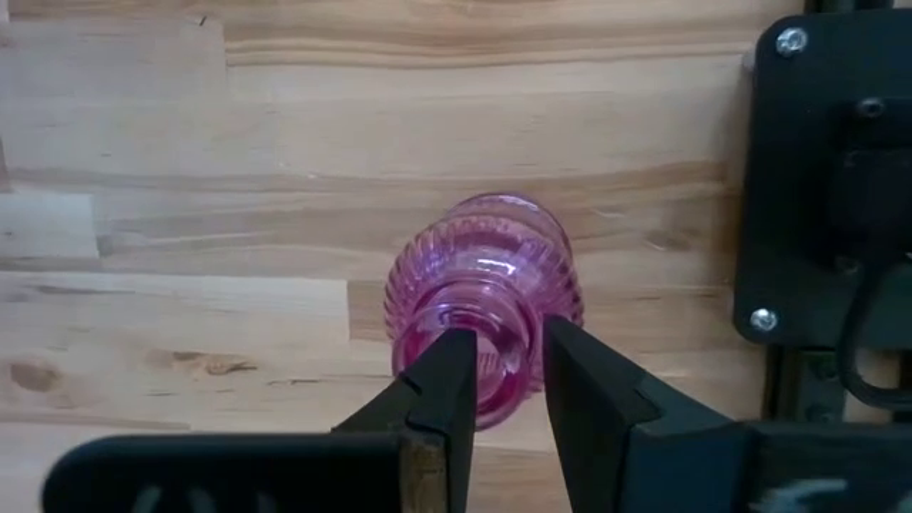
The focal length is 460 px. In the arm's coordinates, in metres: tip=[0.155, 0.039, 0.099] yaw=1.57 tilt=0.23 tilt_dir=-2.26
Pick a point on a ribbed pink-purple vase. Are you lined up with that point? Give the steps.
Ribbed pink-purple vase: at (485, 285)
Where the gripper would land: (509, 335)
Error right in the picture ≈ -0.007 m
Error up in the picture ≈ 0.011 m
Picture right, in the arm's axes = (cos(yaw), sin(yaw)) = (cos(1.57), sin(1.57)) = (0.001, 1.000)
Picture up, in the arm's axes = (-sin(yaw), cos(yaw)) = (-1.000, 0.001)
Move = error right · picture right + error up · picture up = -0.007 · (0.001, 1.000) + 0.011 · (-1.000, 0.001) = (-0.011, -0.007) m
New position = tip + move = (0.155, 0.039) + (-0.011, -0.007) = (0.144, 0.032) m
Length of the move = √((-0.011)² + (-0.007)²) = 0.013 m
Lined up (within 0.02 m)? 0.013 < 0.02, so yes
